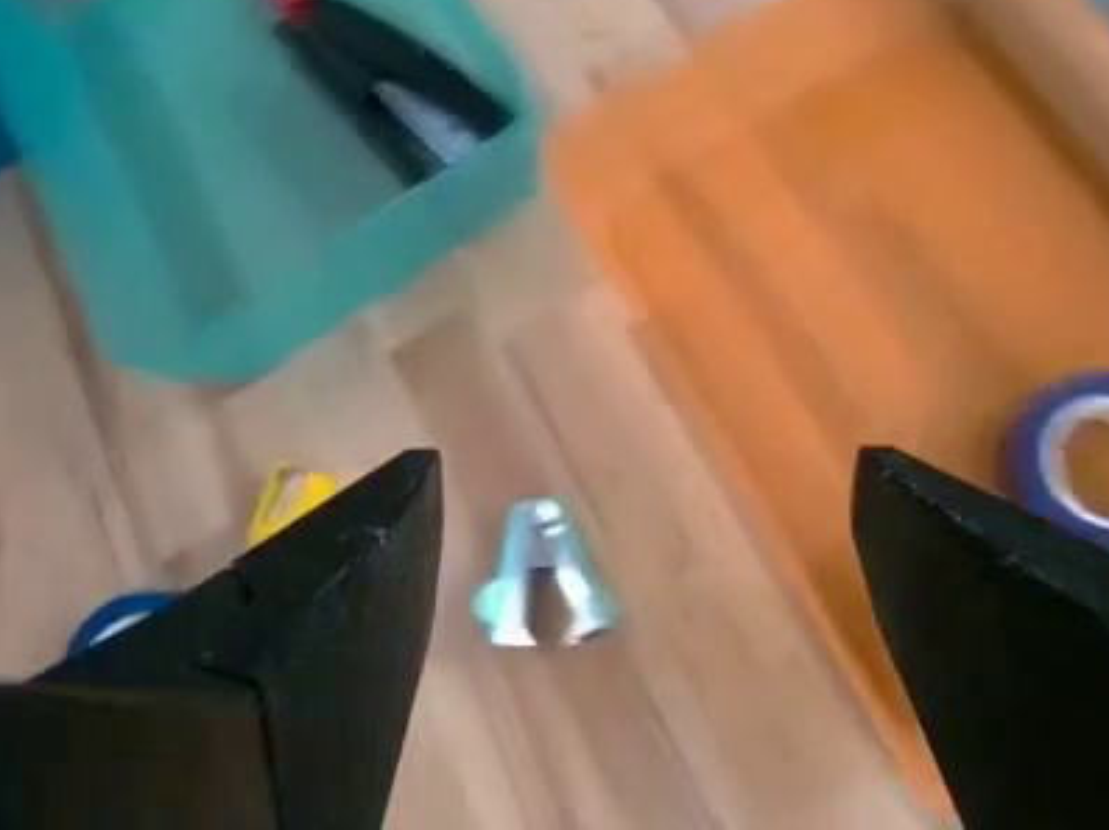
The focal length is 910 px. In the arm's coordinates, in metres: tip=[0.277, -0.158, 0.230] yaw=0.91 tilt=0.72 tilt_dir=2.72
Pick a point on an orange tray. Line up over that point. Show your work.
Orange tray: pixel (914, 213)
Spot straight below the gripper: (735, 592)
Gap right in the image ≈ 0.079 m
Gap up in the image ≈ 0.143 m
Image right, in the arm's axes = (cos(yaw), sin(yaw)) = (cos(0.91), sin(0.91)) = (0.614, 0.790)
Image up, in the arm's axes = (-sin(yaw), cos(yaw)) = (-0.790, 0.614)
Move = gap right · image right + gap up · image up = 0.079 · (0.614, 0.790) + 0.143 · (-0.790, 0.614) = (-0.064, 0.150) m
New position = tip + move = (0.277, -0.158) + (-0.064, 0.150) = (0.213, -0.008) m
Length of the move = √((-0.064)² + 0.150²) = 0.163 m
Already lined up (within 0.02 m)? 0.163 ≥ 0.02, so no
